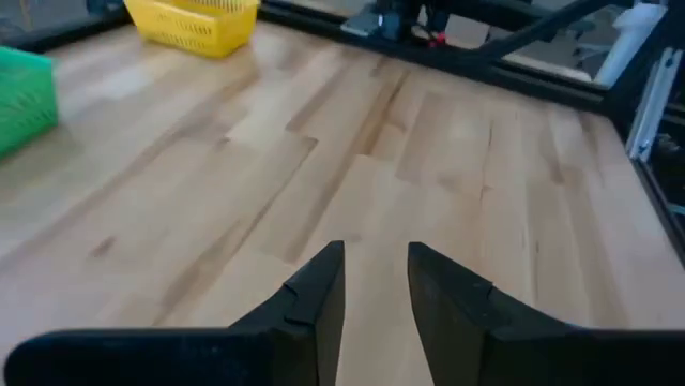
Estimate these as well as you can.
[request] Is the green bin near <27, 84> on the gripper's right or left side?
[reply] left
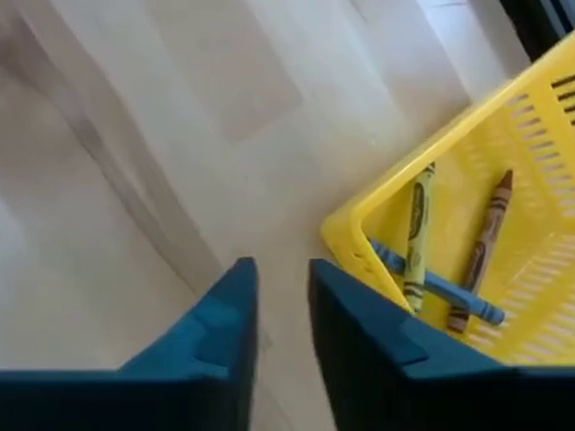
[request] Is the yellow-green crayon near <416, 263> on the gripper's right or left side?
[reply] right
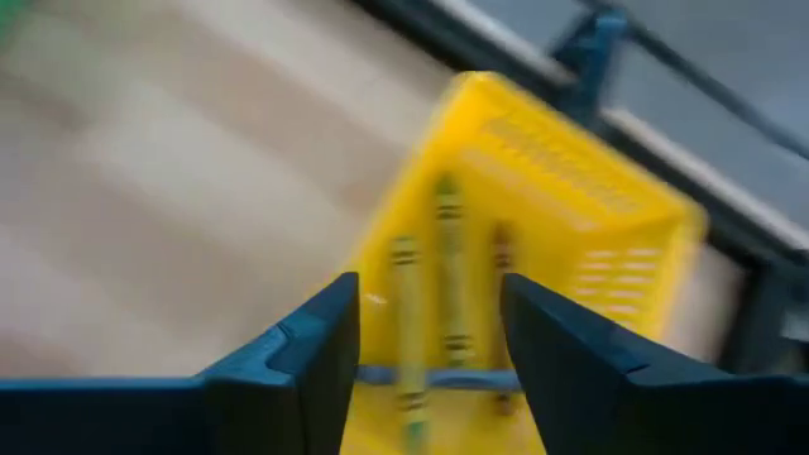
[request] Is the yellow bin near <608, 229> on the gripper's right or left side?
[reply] right
